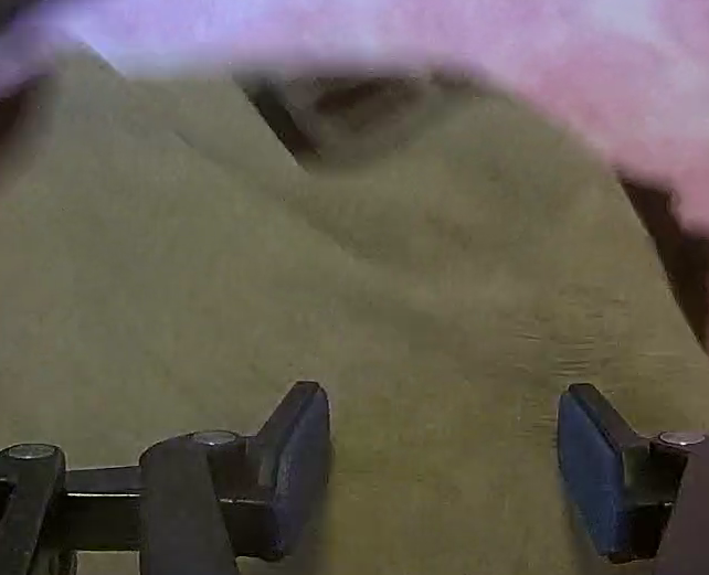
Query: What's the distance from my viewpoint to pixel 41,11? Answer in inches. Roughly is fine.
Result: 22 inches
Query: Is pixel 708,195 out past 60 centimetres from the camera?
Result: No
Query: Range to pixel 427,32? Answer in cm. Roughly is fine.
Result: 41 centimetres
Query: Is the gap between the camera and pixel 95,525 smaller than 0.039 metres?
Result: No
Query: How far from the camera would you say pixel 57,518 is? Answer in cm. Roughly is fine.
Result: 9 centimetres
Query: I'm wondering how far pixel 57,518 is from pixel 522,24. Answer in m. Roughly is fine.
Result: 0.36 metres
